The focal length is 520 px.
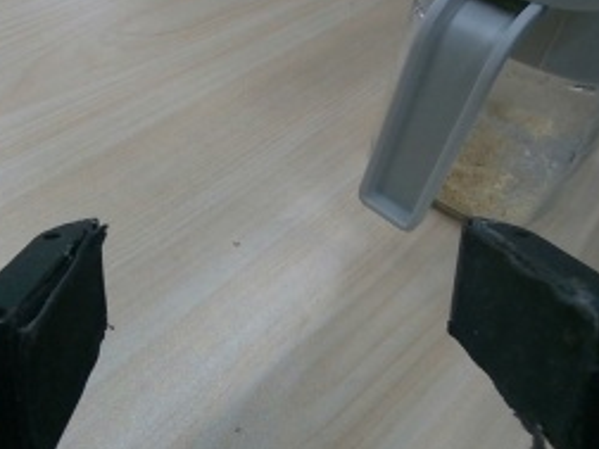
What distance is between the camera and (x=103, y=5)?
281 millimetres

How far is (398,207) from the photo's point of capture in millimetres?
168

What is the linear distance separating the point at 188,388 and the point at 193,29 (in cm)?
20.1

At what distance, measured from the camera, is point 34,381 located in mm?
64

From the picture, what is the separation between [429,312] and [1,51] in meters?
0.24

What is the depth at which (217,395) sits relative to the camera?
0.506ft

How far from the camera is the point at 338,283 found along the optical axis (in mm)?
185

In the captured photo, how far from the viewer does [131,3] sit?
286 mm

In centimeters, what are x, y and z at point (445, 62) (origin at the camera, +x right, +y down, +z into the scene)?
(3.8, -4.3, 14.0)

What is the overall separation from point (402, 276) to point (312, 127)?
83 millimetres

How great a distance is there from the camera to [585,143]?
0.576ft

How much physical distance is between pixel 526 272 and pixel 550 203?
136 mm

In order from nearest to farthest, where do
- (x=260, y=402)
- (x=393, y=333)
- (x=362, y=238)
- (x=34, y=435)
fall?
(x=34, y=435), (x=260, y=402), (x=393, y=333), (x=362, y=238)

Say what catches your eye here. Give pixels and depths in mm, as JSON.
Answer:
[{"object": "jar", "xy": [533, 150], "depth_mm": 175}]

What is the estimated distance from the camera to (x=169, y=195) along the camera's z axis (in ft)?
0.66

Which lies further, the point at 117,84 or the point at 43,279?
the point at 117,84

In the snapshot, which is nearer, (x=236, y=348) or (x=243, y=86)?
(x=236, y=348)

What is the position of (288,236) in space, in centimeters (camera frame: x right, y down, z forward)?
(-0.5, 0.4, 19.5)
